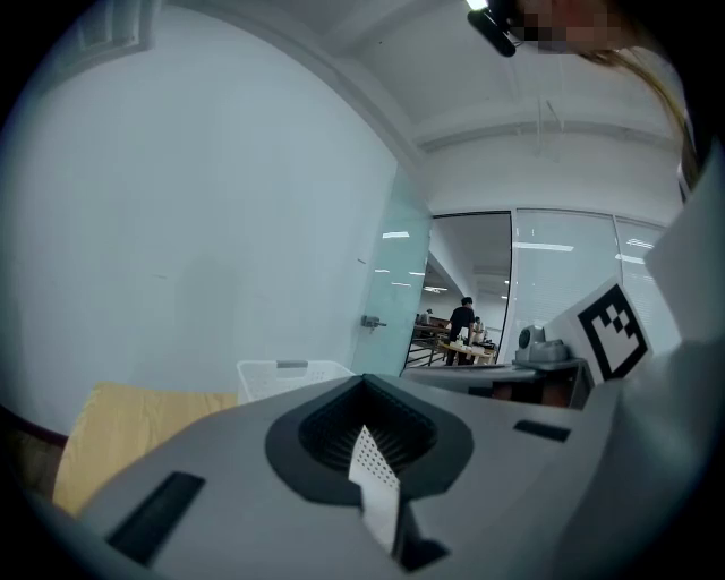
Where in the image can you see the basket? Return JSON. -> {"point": [288, 373]}
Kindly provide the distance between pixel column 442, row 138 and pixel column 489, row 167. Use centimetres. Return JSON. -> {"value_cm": 83}
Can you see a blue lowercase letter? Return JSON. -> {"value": false}
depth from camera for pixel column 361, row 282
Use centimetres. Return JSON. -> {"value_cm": 124}
